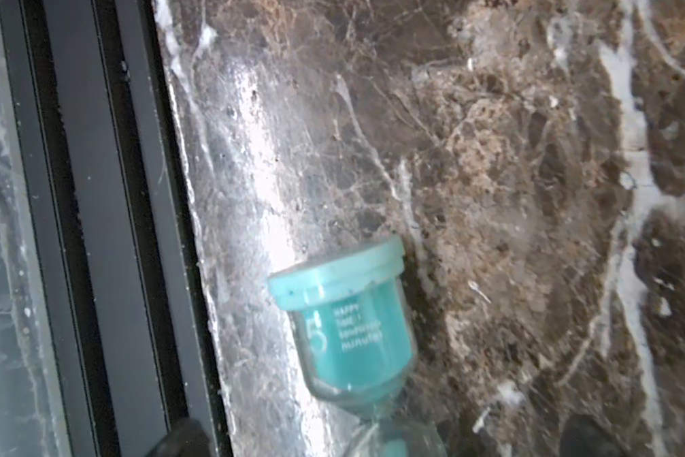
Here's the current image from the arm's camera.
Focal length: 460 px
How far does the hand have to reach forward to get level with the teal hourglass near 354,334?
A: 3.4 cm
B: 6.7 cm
A

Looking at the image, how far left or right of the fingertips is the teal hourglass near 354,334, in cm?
Left 0.9 cm

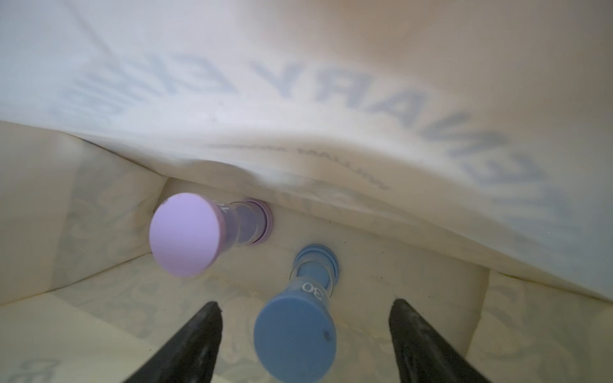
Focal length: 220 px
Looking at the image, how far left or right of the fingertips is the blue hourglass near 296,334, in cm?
Left 0.5 cm

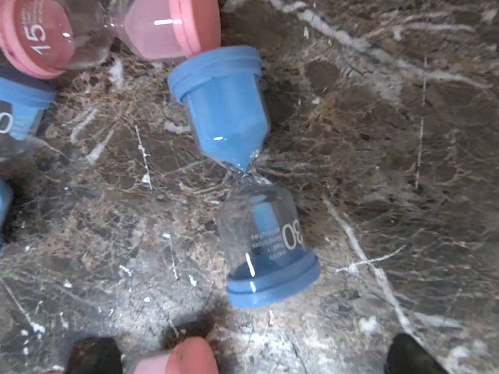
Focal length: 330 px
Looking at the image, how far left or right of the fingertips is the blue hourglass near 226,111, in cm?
Left 1.3 cm

